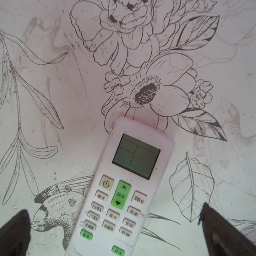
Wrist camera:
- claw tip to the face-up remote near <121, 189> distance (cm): 5.9
